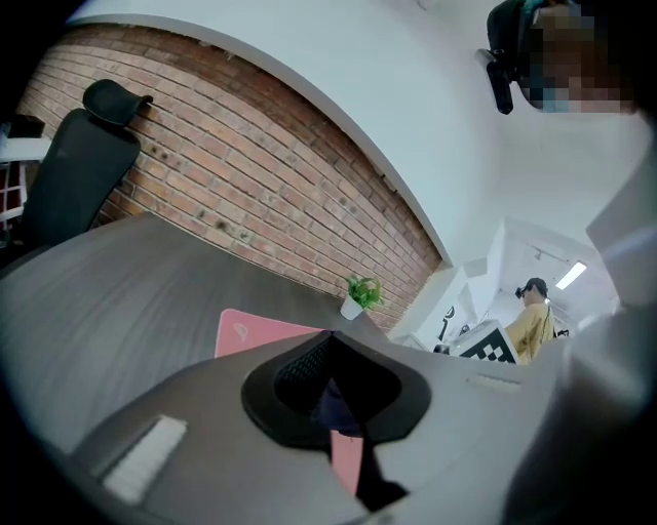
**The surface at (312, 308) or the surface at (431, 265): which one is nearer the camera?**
For the surface at (312, 308) versus the surface at (431, 265), closer to the camera is the surface at (312, 308).

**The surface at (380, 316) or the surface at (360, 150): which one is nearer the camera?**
For the surface at (380, 316) versus the surface at (360, 150), closer to the camera is the surface at (360, 150).

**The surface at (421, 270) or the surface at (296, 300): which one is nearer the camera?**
For the surface at (421, 270) versus the surface at (296, 300), closer to the camera is the surface at (296, 300).

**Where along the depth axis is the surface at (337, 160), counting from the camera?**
By my estimate, the surface at (337, 160) is 23.7 inches from the camera.

